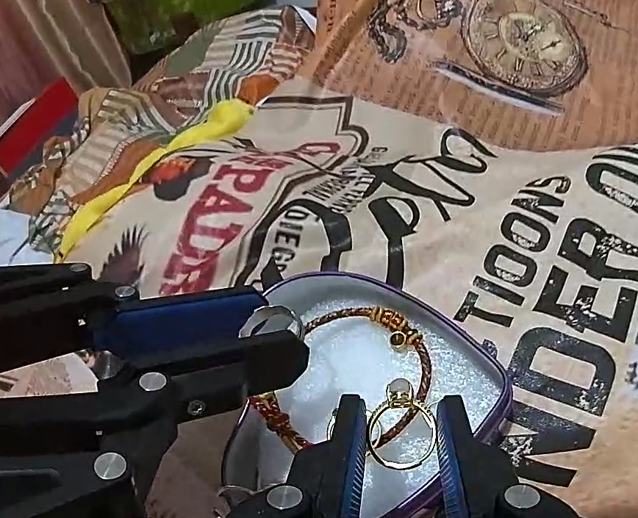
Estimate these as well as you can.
- Estimate the distance between the camera and the spot at pixel x=564, y=47. Write numbers in words.
- Three hundred sixty millimetres
- Does the spot at pixel x=614, y=301 fall at a range of less than 100 millimetres from the camera? Answer yes or no.
- No
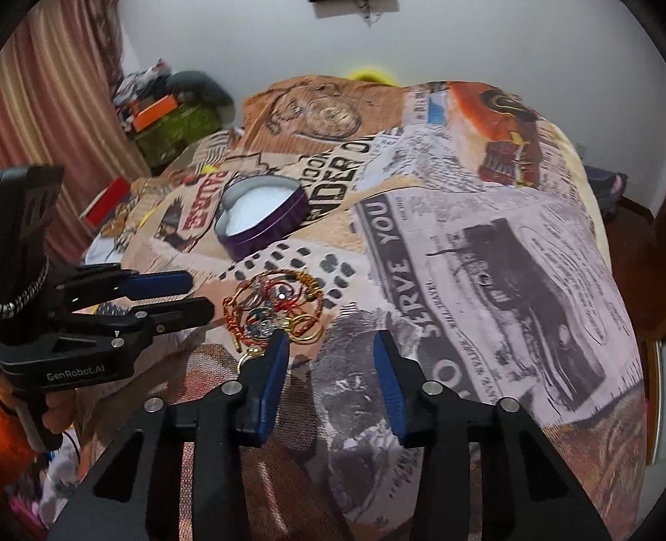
- Estimate the distance between the camera and the spot at pixel x=270, y=197. Write numbers in words.
- Two hundred seventy-four millimetres
- Does the spot at pixel x=330, y=237 fall at a range of less than 400 millimetres from the camera? Answer yes or no.
- Yes
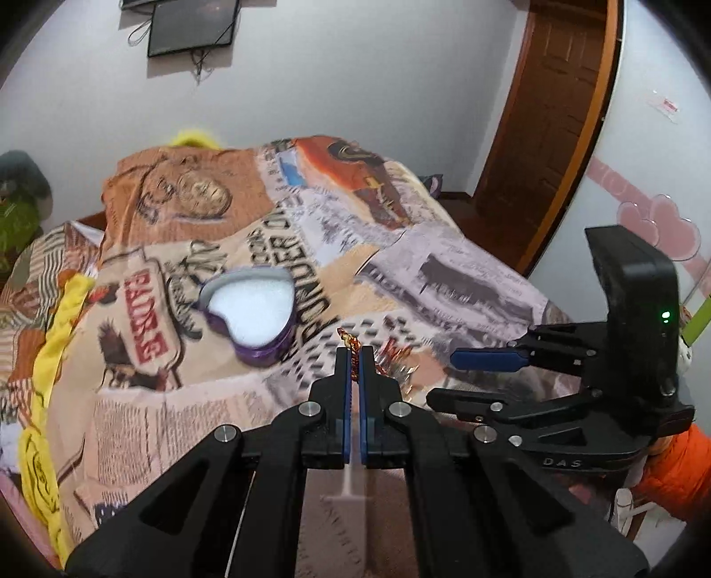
- Estimate the distance between the camera and the spot at pixel x=154, y=222. Write numbers in words.
- Three hundred ninety millimetres
- Does the spot at pixel x=289, y=136 fall at a range of less than 900 millimetres from the camera? Answer yes or no.
- No
